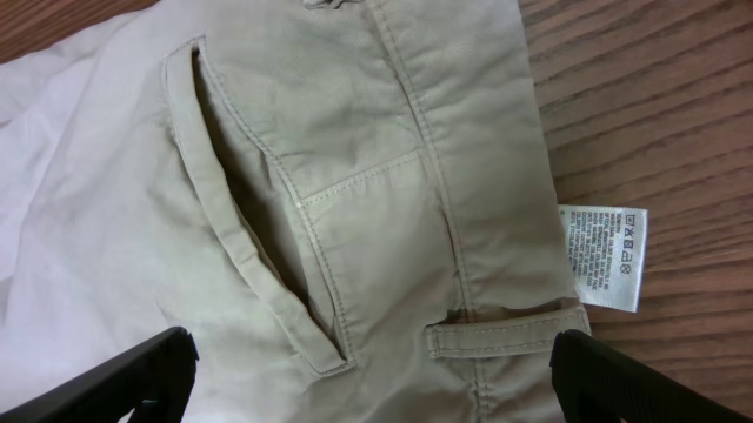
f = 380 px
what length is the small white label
Roughly 0.041 m.

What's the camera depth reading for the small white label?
Roughly 0.157 m.

